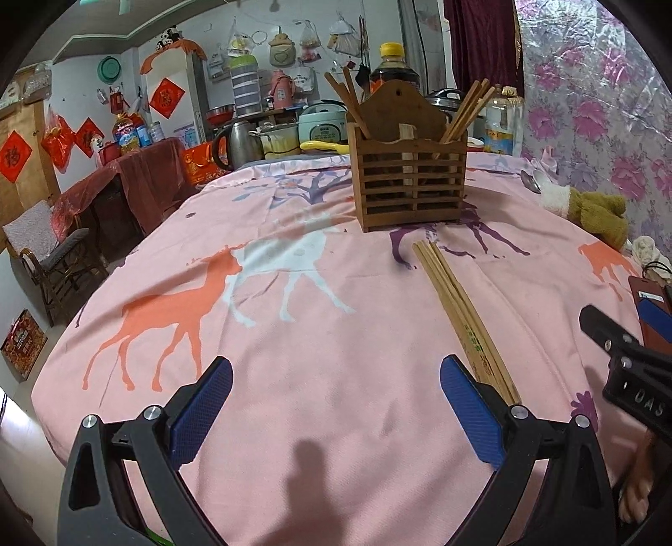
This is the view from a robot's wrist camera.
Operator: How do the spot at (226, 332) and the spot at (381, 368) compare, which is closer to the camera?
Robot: the spot at (381, 368)
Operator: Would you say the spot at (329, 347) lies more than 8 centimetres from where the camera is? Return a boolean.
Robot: true
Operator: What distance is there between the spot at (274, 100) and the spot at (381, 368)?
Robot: around 226.7 centimetres
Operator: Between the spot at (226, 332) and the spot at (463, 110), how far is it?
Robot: around 35.0 centimetres
